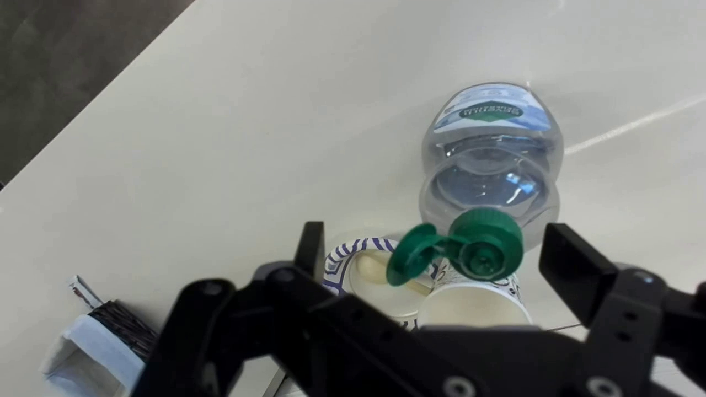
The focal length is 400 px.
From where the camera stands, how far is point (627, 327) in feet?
0.286

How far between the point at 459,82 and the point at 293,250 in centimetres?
26.5

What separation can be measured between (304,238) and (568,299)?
9.4 centimetres

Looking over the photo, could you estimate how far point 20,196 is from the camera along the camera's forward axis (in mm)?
572

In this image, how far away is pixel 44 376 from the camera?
0.662m

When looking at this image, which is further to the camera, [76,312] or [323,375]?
[76,312]

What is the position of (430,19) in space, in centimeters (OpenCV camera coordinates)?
(6.0, -14.5, 32.6)

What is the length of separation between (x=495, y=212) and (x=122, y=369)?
63.9 cm

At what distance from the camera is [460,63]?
0.334 meters

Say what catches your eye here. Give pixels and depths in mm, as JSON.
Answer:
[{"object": "bottle", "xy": [491, 171], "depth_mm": 183}, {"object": "hinge", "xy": [446, 248], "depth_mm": 155}, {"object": "lid", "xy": [411, 256], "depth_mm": 151}]

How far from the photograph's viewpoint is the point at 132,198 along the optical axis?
51.3cm

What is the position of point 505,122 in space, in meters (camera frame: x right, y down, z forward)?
(0.083, -0.043, 0.224)

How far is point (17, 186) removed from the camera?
56.3 centimetres

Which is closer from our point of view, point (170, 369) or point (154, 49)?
point (170, 369)

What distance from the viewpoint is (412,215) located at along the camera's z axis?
41.1 cm

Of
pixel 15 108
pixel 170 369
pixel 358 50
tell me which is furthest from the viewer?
pixel 15 108

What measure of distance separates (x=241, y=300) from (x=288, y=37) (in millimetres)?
309

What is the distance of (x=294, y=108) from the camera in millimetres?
394
